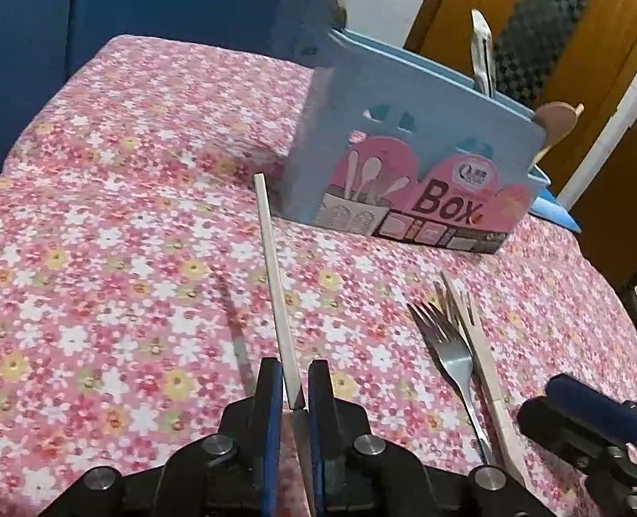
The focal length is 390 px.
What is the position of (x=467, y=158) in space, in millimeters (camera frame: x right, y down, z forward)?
(90, -61, 216)

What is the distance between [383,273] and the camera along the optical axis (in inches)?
8.79

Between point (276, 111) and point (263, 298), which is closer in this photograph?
point (263, 298)

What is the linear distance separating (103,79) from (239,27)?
25.70 inches

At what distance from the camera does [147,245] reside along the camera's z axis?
17.8 centimetres

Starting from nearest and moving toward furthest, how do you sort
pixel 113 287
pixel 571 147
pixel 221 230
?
pixel 113 287, pixel 221 230, pixel 571 147

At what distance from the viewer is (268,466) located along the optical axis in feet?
0.24

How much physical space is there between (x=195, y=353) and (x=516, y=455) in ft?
0.53

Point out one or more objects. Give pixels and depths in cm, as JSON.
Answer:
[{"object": "floral tablecloth", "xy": [101, 294], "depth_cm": 15.0}, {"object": "pale chopstick", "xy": [277, 282], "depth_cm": 15.4}, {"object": "blue utensil box", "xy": [402, 150], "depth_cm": 20.9}]

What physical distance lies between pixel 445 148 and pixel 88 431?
225 mm

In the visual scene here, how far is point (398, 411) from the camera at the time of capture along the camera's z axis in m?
0.16

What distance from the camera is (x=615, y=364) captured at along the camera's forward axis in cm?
25.0

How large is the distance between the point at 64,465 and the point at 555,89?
1.66 m

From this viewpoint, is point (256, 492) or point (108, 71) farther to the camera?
point (108, 71)

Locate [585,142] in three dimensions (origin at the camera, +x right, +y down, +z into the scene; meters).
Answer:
(1.099, -0.484, 1.253)

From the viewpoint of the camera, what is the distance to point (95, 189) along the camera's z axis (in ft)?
0.64

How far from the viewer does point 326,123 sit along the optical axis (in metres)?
0.20

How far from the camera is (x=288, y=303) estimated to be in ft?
0.60
